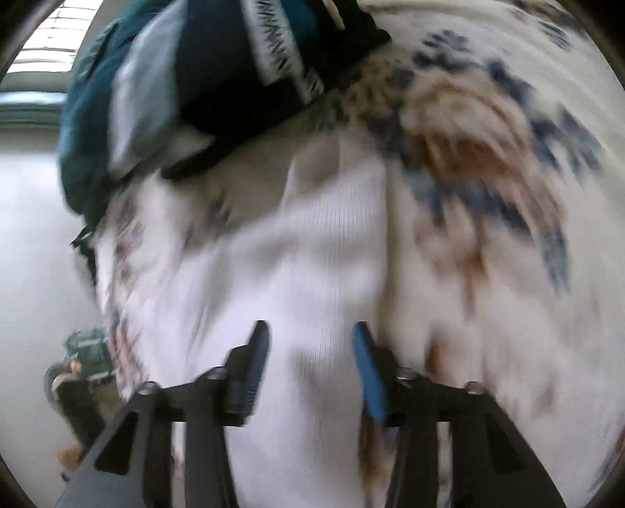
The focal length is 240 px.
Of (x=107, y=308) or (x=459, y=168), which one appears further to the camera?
(x=107, y=308)

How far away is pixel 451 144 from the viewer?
0.439 ft

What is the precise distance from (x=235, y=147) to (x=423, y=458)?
284mm

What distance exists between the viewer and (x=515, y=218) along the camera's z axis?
0.111m

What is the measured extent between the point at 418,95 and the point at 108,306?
65.6 cm

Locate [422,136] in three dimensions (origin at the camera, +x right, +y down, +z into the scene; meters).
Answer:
(0.082, -0.098, 0.146)

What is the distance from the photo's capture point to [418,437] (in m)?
0.048

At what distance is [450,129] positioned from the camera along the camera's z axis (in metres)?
0.132

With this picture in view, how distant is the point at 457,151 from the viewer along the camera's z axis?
0.434 ft

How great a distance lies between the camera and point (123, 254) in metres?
0.330

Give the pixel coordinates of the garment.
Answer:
(313,266)

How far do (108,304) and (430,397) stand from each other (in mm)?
612

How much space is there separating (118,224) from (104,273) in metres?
0.173

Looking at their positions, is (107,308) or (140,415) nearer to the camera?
(140,415)

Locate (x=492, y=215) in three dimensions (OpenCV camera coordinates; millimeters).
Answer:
(118, -35, 121)

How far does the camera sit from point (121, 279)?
0.338m

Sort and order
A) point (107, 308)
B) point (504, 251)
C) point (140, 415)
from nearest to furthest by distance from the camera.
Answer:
point (140, 415) → point (504, 251) → point (107, 308)

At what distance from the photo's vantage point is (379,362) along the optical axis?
0.084 m
